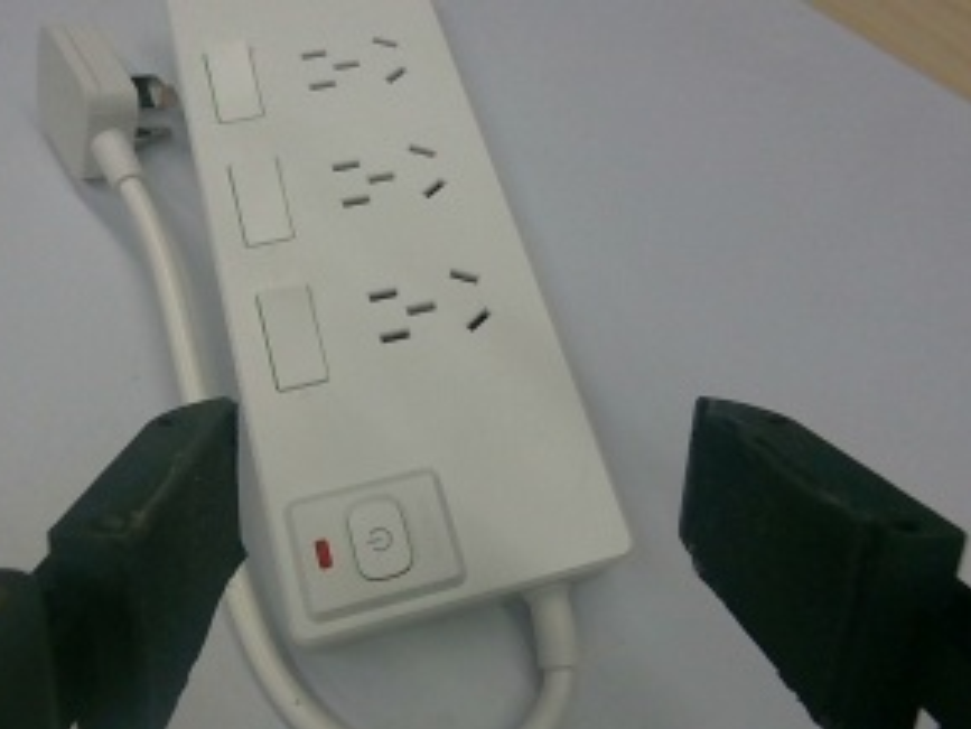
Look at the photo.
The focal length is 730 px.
If the camera were centred on the power strip at x=438, y=495 and should pan to centre the rectangular switch at x=283, y=304, which pan direction would be an error, right or left?
=> right
If the photo were flipped horizontally, which side would the rectangular switch at x=283, y=304 be on, right or left?
=> right
